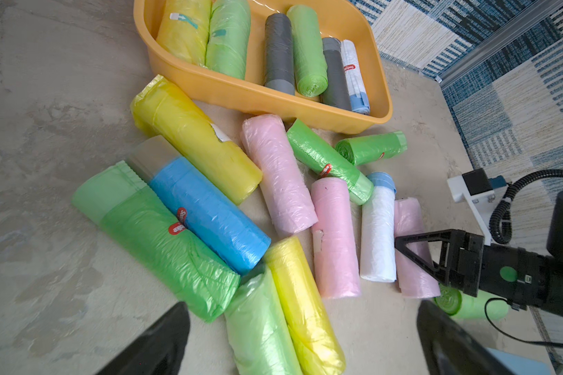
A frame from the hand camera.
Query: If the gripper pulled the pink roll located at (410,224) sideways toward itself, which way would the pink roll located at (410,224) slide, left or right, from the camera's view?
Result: left
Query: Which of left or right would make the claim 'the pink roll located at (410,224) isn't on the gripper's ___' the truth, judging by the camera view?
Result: left
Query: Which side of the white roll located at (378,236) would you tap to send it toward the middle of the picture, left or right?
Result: right
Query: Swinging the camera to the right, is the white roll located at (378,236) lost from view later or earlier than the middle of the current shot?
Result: later
